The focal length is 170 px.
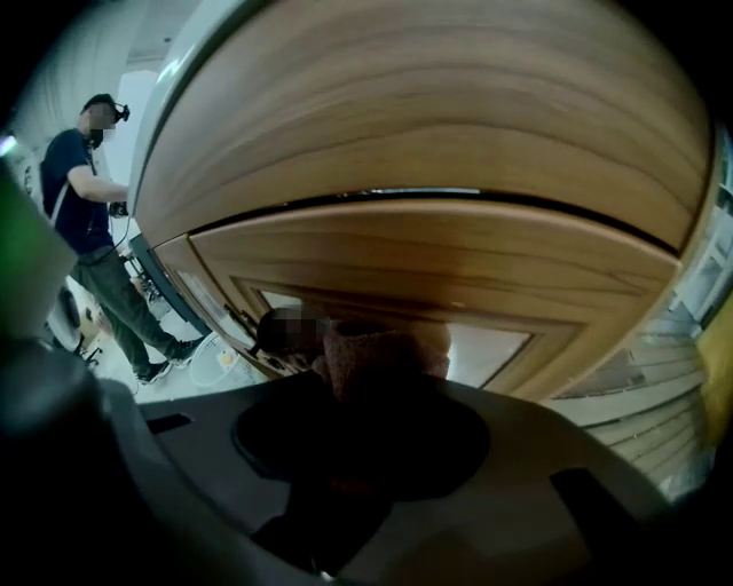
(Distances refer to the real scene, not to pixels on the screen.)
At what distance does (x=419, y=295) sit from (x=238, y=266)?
0.107m

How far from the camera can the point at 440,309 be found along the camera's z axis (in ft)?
0.230

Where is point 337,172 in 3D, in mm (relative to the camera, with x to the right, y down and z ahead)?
(-8, -33, 44)

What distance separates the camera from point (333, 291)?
0.087 metres

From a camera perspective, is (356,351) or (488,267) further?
(356,351)

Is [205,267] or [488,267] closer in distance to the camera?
[488,267]

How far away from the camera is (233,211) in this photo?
66 millimetres

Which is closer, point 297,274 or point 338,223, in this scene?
point 338,223

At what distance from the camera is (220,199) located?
0.063 meters

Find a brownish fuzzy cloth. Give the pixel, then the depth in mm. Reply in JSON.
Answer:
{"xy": [384, 353], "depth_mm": 82}

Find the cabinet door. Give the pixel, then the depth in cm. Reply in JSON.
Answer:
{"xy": [458, 264], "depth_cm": 4.9}

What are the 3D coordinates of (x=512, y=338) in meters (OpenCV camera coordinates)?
(0.068, 0.023, 0.064)

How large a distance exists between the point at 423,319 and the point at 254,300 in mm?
121

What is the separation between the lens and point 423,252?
0.169 feet

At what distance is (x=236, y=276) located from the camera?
10.6cm

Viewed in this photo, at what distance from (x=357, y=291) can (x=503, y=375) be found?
107 millimetres

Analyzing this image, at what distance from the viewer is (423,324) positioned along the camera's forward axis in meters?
0.087

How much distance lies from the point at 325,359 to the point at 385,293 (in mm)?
46

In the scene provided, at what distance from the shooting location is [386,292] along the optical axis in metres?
0.086
